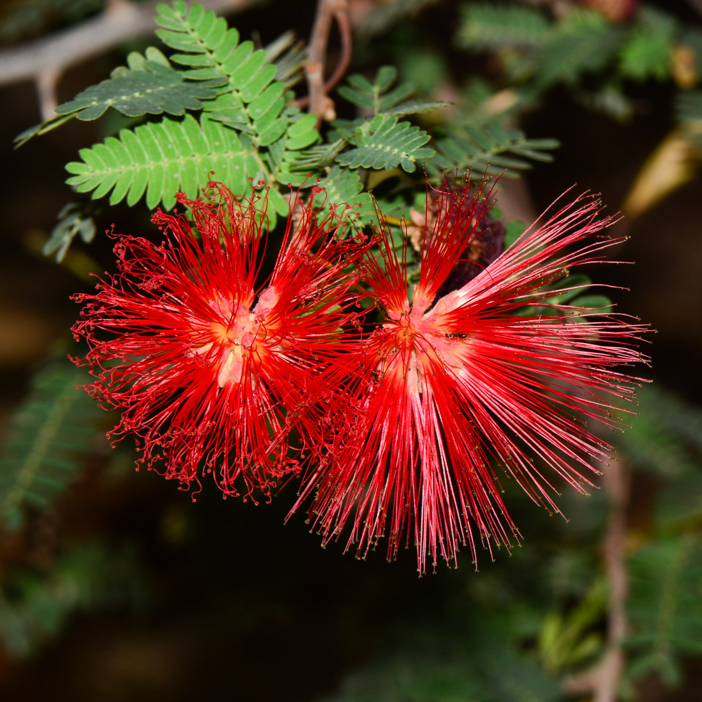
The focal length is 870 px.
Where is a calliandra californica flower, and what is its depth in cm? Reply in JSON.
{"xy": [472, 385], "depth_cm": 10.6}
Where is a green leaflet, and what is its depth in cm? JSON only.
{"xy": [167, 163], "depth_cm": 10.1}
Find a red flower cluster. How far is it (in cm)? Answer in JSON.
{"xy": [367, 371], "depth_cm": 9.9}
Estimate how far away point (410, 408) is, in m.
0.10
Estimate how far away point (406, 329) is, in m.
0.10
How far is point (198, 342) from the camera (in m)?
0.10
